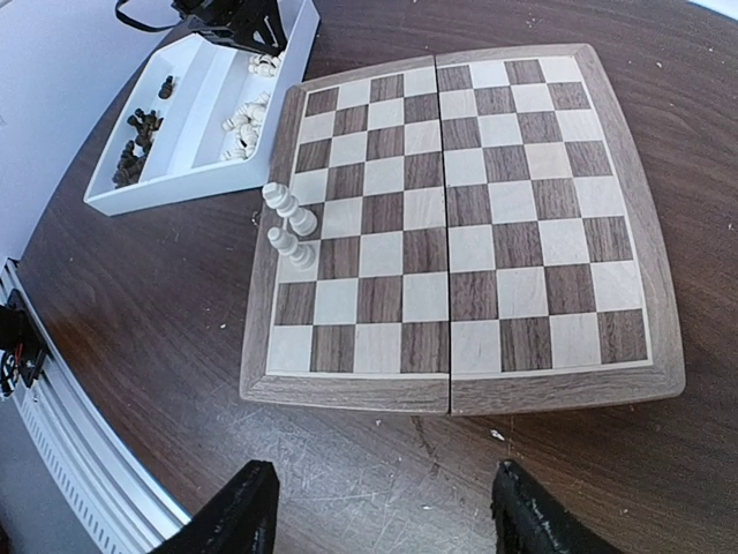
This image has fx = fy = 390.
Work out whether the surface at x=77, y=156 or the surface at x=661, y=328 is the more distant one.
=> the surface at x=77, y=156
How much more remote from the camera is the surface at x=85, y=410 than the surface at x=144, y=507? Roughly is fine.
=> 6 centimetres
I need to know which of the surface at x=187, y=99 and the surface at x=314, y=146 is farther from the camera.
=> the surface at x=187, y=99
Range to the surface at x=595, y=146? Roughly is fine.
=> 24 centimetres
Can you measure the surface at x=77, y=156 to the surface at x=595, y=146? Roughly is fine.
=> 73 centimetres
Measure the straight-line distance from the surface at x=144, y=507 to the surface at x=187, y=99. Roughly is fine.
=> 46 centimetres
